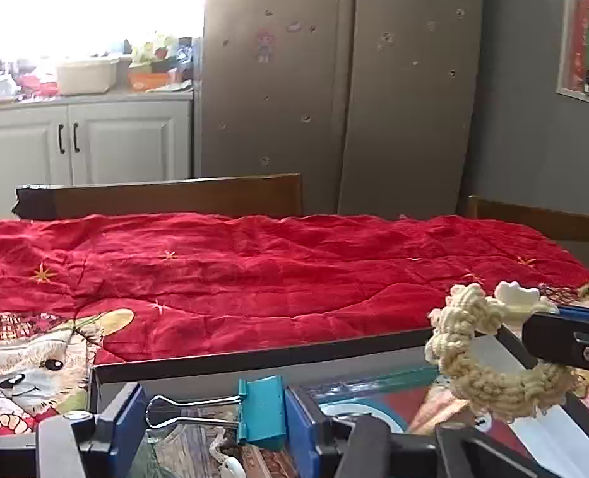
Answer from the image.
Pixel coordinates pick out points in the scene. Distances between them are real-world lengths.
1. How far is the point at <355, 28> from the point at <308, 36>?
Approx. 0.15 m
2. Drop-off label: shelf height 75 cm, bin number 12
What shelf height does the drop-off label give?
75 cm
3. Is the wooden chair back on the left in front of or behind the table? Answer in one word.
Behind
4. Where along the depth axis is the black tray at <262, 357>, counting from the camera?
Approx. 0.30 m
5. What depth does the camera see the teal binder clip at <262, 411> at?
Approx. 0.15 m
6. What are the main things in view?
Binder clip, crocheted ring, tray, patterned cloth, chairs, cabinets
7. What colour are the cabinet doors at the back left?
White
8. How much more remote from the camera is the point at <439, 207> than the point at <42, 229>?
Approx. 1.12 m
